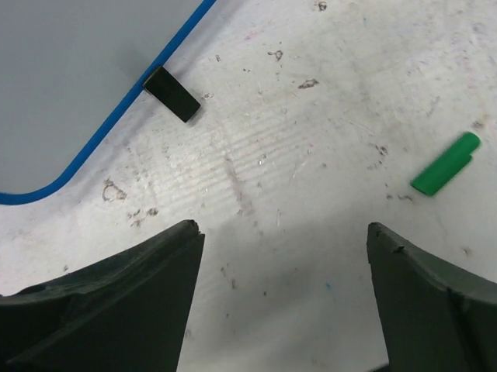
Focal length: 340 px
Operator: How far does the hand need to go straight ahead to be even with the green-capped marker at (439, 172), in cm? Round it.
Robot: 4 centimetres
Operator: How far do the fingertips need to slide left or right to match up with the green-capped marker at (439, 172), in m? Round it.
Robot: right by 0.08 metres
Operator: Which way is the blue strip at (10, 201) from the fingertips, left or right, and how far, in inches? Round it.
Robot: left by 5 inches
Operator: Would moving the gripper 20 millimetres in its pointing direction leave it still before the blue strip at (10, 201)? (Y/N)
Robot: N
